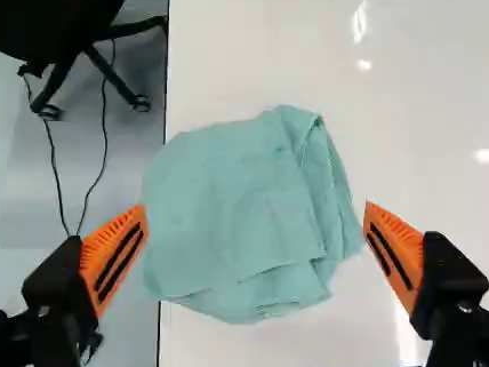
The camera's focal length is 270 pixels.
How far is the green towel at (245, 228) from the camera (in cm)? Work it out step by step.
Actual size ~ 20.8 cm
Edges: (217, 124), (269, 315)
Apparent size = sqrt((269 - 217)**2 + (315 - 124)**2) = 198 px
Distance = focal length * actual size / apparent size = 270 * 20.8 / 198 = 28.4 cm
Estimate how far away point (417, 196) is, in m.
0.309
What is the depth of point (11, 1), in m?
0.659
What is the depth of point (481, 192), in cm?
31.0
